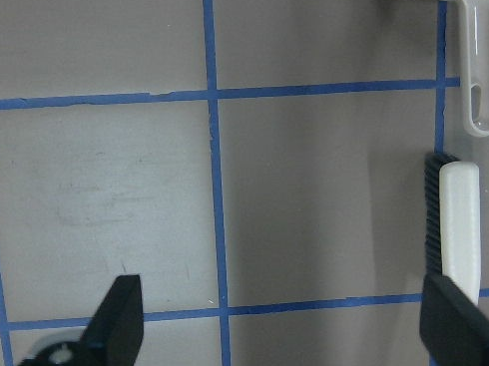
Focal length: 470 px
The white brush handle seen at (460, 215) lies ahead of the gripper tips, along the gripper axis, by 29 centimetres.
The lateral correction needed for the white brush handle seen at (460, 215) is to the right.
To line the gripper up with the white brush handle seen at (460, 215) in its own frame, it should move 19 centimetres right and 6 centimetres down.
